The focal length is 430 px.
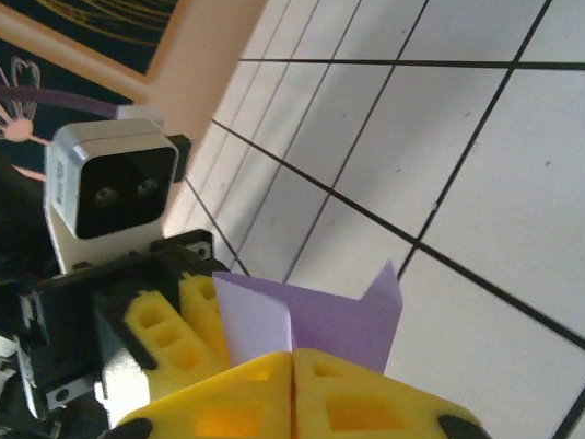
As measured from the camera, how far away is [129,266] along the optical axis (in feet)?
0.633

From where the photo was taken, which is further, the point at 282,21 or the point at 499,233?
the point at 282,21

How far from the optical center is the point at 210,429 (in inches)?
2.86

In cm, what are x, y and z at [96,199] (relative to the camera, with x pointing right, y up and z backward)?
(-7.8, 0.8, -17.0)

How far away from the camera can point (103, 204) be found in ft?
0.569

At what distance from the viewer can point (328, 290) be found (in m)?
0.276

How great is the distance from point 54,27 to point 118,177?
0.582 metres

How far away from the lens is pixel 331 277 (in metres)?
0.278

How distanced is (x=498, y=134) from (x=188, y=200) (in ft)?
1.581

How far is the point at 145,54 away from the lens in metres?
0.663

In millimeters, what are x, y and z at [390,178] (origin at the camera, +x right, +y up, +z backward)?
(59, 25, -262)

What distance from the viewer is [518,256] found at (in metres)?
0.178

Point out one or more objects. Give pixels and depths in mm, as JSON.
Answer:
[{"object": "paper", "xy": [342, 323], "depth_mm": 117}]

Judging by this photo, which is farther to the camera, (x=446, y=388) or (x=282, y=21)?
(x=282, y=21)

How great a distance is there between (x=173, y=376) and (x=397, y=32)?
274 millimetres

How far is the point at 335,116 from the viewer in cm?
34.5

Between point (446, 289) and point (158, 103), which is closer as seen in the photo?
point (446, 289)

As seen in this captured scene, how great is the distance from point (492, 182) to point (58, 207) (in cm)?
19.1
